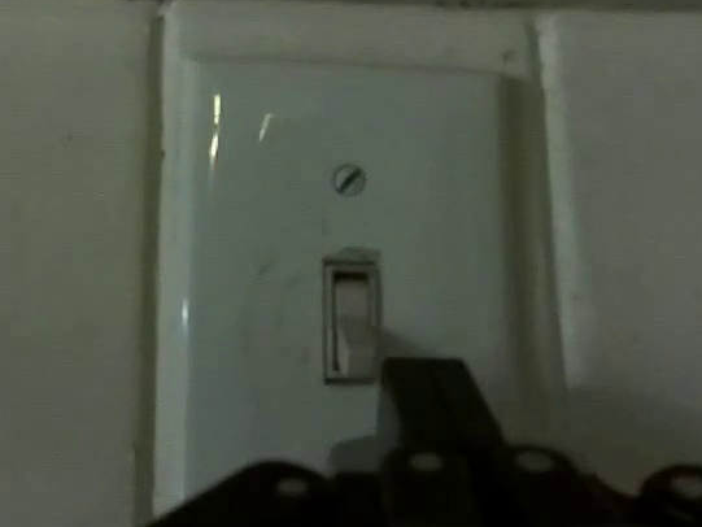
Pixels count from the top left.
distance camera the switch @ 356,334
In inches, please. Tell me briefly.
Relative to the camera, the switch @ 356,334 sits at a depth of 7.5 inches.
How distant is the switch @ 356,334 from the spot at 489,284 in inches? Tell me briefly.
The distance of the spot at 489,284 from the switch @ 356,334 is about 1.2 inches.
What's the distance from my viewpoint to the spot at 121,203 in inches? Tell me briefly.
The spot at 121,203 has a depth from the camera of 7.6 inches.
